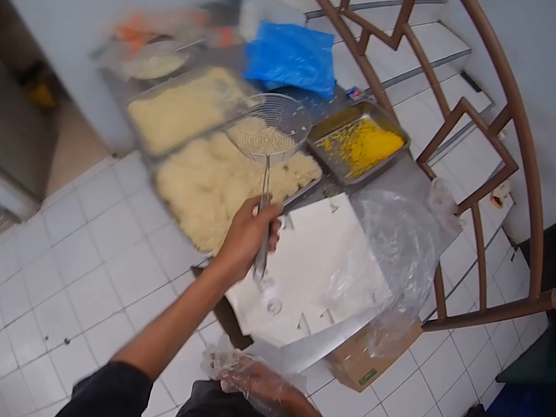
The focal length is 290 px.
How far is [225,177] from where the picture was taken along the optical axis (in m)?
0.655

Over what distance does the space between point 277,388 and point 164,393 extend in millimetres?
1240

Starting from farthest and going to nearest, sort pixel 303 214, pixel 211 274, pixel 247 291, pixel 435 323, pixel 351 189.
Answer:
1. pixel 435 323
2. pixel 351 189
3. pixel 303 214
4. pixel 247 291
5. pixel 211 274

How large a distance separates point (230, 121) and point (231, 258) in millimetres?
552

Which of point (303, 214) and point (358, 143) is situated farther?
point (358, 143)

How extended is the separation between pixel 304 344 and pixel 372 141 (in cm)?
62.7

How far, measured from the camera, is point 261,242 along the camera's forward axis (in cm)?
37.5

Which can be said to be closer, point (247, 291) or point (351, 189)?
point (247, 291)

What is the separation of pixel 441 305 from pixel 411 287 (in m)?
0.756

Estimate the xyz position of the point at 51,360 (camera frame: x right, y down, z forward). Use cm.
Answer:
(-122.9, 85.1, 108.4)

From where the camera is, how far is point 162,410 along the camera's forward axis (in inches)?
45.60

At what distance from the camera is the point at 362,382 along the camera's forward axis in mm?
908

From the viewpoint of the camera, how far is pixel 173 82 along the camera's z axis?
0.901 m

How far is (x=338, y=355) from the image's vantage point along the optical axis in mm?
912

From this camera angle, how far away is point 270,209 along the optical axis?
1.247 ft

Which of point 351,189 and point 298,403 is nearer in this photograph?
point 298,403

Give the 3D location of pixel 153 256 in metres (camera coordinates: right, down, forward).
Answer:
(-0.694, 0.266, 1.512)

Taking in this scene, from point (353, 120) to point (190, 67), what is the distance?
0.599m

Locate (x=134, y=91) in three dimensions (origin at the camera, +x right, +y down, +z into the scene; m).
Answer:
(-0.474, -0.420, 0.863)

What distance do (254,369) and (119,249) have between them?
139.1 cm

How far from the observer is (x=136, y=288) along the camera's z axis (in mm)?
1405

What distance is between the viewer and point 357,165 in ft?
2.739

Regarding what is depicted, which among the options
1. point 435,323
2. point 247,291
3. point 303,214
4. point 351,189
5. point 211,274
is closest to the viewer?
point 211,274
